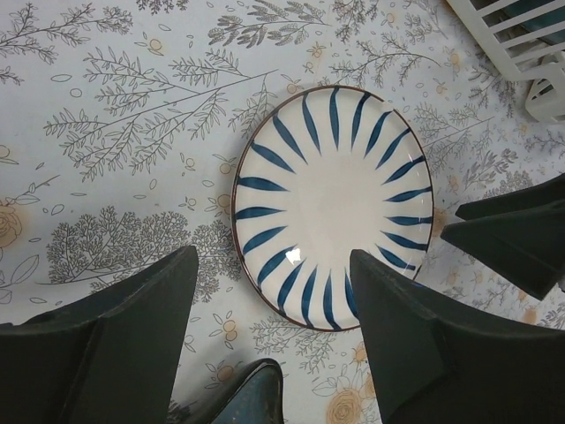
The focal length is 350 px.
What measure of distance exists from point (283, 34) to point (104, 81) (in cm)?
14.3

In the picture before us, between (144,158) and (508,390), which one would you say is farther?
(144,158)

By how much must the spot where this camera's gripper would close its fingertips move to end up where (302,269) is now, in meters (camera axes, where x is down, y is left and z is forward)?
(0.026, -0.023, 0.133)

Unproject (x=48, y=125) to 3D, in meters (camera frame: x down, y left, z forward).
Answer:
(-0.055, 0.139, 0.210)

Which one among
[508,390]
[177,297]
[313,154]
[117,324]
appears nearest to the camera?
[508,390]

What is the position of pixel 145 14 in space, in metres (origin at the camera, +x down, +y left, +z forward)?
(-0.136, 0.088, 0.232)

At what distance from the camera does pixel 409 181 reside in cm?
32.9

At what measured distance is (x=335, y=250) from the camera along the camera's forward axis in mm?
297

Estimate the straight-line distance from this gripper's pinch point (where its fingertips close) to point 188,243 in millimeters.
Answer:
118

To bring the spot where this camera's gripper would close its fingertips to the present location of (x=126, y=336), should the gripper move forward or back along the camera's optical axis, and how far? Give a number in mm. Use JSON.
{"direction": "back", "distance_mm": 68}

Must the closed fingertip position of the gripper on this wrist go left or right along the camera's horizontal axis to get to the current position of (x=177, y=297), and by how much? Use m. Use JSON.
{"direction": "left", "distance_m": 0.034}

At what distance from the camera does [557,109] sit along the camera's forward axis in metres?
0.383

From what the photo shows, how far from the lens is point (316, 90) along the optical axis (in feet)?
0.911

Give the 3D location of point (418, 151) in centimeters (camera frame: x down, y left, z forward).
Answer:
(-5.9, -13.3, 32.2)

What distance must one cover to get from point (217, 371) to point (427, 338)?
22.2cm

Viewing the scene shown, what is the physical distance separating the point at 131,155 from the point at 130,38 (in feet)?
0.255

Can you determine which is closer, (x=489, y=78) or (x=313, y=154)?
(x=313, y=154)

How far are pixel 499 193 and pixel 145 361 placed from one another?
441 mm

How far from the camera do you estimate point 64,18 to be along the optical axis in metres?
0.212

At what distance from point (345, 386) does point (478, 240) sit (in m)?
0.173

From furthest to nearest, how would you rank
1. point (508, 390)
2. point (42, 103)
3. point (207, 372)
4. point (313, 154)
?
point (313, 154) → point (207, 372) → point (42, 103) → point (508, 390)

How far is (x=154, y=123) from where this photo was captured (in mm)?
237

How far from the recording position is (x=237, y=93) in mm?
263

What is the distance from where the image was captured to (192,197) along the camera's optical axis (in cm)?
25.0

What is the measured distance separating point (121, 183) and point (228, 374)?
16.2 cm

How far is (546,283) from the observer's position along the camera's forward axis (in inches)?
9.61
